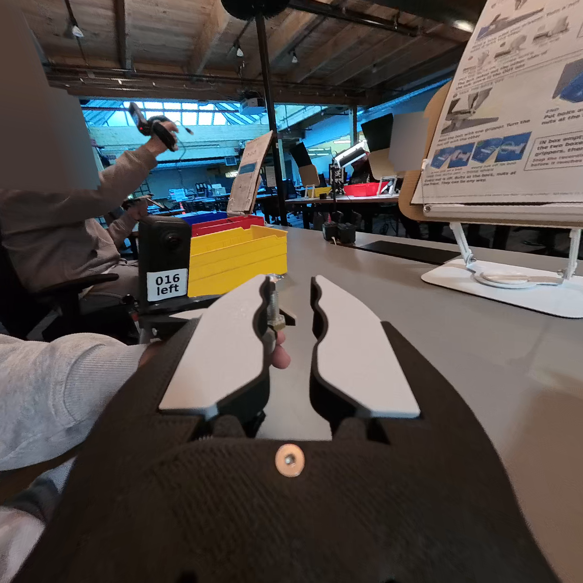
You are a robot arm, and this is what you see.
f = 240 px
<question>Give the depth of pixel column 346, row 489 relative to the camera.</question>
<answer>47 mm.</answer>
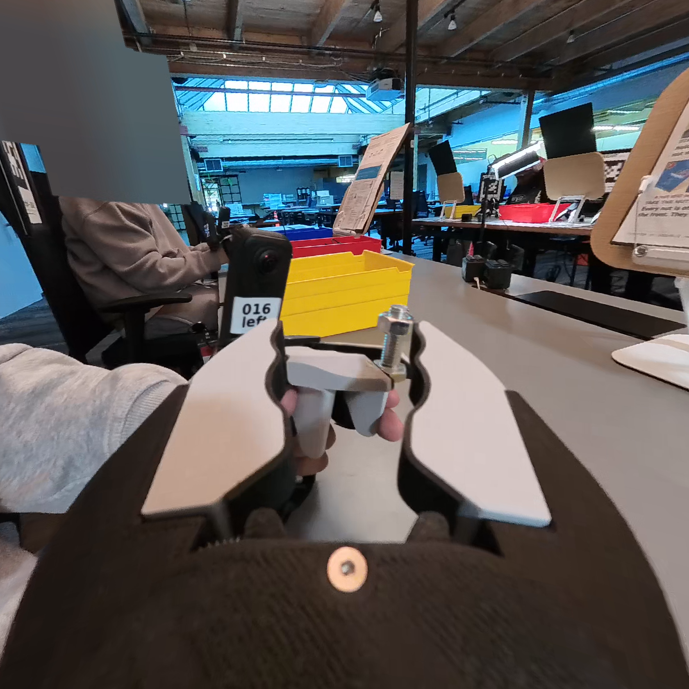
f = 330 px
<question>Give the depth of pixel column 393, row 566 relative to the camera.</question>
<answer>51 mm.</answer>
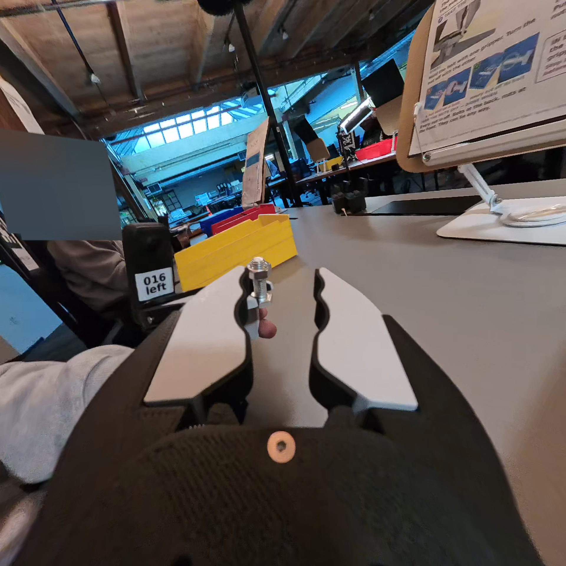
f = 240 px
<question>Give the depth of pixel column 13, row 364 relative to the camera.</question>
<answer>305 mm.</answer>
